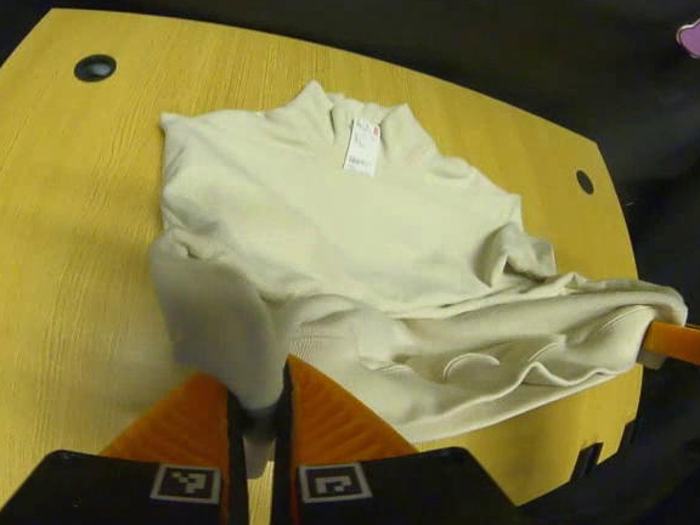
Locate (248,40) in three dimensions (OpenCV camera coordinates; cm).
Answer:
(-12.5, -34.0, 43.3)

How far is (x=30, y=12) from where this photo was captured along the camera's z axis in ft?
0.998

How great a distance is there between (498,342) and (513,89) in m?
0.425

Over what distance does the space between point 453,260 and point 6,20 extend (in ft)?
2.726

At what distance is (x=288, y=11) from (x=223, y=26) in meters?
0.104

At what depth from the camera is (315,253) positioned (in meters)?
0.487

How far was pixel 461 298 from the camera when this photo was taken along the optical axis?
555mm

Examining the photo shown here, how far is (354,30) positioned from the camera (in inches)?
16.68

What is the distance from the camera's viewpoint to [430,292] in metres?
0.542

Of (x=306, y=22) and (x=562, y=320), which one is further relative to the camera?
(x=562, y=320)

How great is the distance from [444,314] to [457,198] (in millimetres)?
199

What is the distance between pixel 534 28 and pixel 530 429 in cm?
66.0

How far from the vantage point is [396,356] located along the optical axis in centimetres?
48.4

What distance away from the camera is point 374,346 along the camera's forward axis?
0.466 metres

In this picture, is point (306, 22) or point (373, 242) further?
point (373, 242)

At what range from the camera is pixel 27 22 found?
0.320 m

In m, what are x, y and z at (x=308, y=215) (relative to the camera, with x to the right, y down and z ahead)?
(-0.054, -0.069, 0.503)

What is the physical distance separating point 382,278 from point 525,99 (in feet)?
1.316

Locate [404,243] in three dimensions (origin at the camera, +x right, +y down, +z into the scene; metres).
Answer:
(0.079, -0.029, 0.558)

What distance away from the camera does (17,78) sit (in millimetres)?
308
